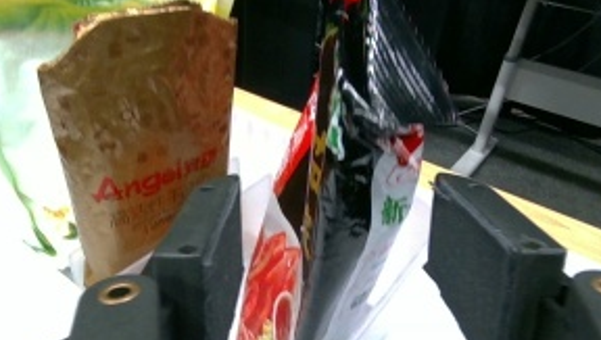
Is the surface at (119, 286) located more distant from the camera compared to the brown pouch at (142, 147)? No.
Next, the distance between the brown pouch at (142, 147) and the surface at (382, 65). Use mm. That's roughly 134 mm.
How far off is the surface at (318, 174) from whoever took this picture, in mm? That's 103 mm.
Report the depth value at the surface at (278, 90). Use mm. About 1742 mm.
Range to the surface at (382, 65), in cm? I'd say 9.9 cm.
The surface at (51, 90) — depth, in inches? 6.9 in or so.
